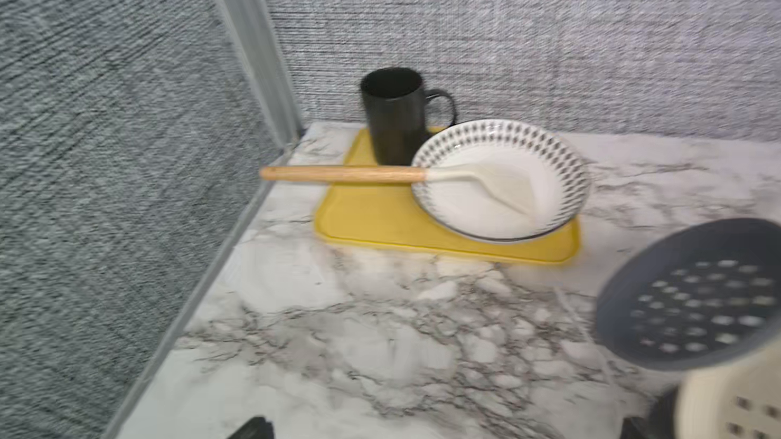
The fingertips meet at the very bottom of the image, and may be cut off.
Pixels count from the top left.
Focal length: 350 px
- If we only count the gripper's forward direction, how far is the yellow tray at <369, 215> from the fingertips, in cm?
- Roughly 31.5 cm ahead of the tips.
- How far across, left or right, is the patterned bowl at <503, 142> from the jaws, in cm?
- It's 8.6 cm right.
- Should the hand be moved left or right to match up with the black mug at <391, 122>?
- Confirmed: left.
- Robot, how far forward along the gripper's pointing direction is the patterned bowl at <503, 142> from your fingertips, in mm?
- Approximately 409 mm.
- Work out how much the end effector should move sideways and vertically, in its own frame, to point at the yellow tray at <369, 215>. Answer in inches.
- You'd move 3.1 in left and 3.2 in down.
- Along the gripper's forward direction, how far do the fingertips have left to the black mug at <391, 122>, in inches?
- Looks like 14.6 in.
